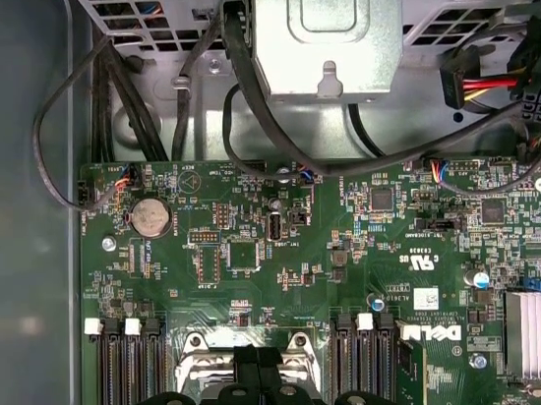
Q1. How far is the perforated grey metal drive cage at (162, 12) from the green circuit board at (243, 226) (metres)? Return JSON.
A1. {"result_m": 0.111}

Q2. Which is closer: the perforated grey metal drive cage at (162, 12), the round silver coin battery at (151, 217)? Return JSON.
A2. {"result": "perforated grey metal drive cage"}

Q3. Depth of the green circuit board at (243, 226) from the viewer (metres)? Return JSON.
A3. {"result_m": 0.209}

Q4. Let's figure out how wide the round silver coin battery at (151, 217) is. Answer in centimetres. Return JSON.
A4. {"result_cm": 2.2}

